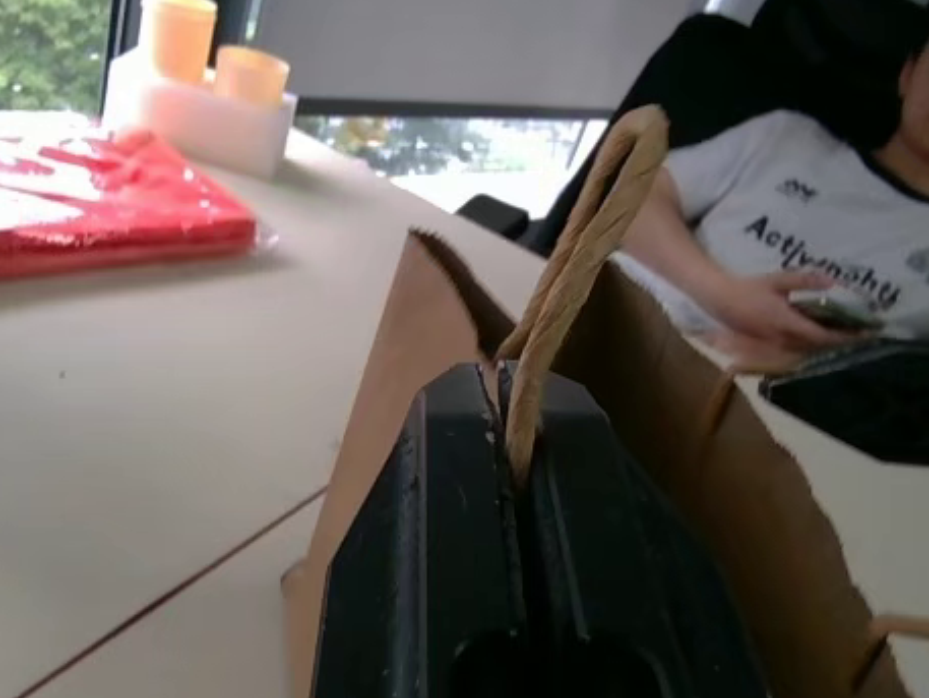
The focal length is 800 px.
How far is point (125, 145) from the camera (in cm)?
59.2
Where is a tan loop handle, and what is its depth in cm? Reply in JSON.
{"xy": [604, 210], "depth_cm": 7.4}
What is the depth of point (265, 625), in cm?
28.9
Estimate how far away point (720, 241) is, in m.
0.994
